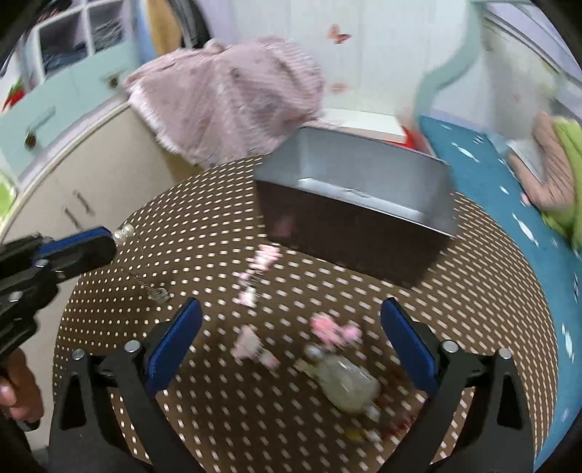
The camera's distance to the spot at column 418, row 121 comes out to 41.6 inches.
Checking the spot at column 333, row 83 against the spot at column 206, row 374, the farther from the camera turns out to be the spot at column 333, row 83.
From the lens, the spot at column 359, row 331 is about 5.7 inches away.
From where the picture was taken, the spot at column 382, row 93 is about 41.9 inches away.
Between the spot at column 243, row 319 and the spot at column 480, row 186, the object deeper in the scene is the spot at column 480, row 186.
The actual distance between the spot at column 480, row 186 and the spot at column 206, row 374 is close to 40.9 inches.
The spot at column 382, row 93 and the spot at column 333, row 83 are 12.0 inches apart.
